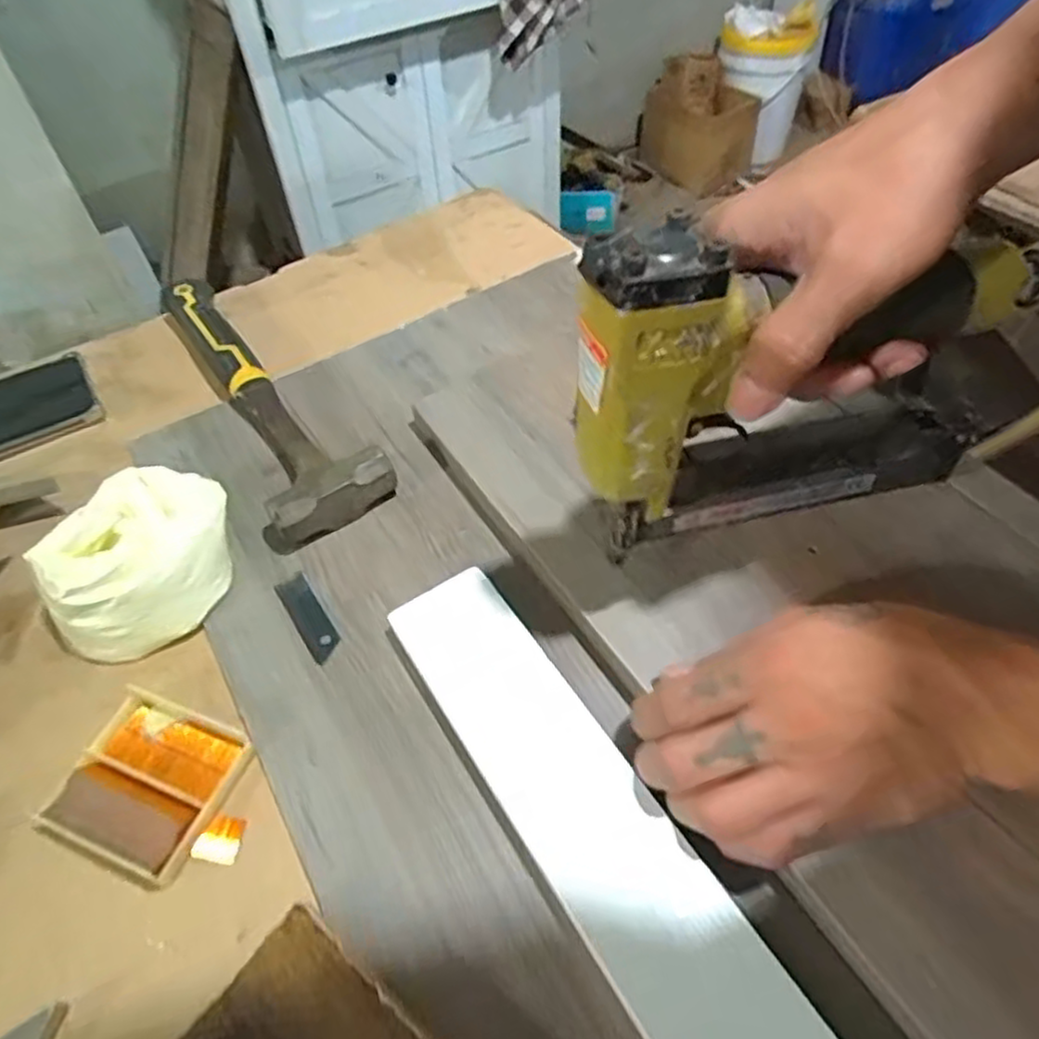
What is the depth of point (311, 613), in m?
0.37
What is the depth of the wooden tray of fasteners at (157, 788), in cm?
32.2
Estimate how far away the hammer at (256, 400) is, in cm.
47.5
